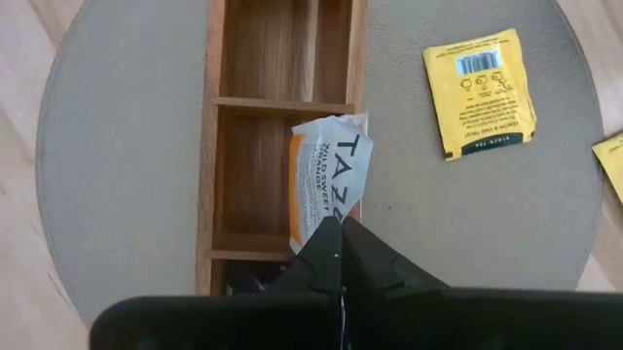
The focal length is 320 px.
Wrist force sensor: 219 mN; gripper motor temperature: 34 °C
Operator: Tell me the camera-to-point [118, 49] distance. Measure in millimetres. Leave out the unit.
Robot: 197
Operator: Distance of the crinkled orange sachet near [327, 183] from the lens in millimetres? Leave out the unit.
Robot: 114
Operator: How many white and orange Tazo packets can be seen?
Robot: Just one
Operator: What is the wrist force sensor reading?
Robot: 219 mN
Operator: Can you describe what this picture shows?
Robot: A black gripper is over a wooden compartment box holding a Tazo packet, with yellow tea packets lying to the right on a grey round surface and a pale wood surface beyond.
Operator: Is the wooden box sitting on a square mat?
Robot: No, the grey mat under the wooden box has a rounded edge.
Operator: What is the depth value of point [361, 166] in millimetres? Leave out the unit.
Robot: 111
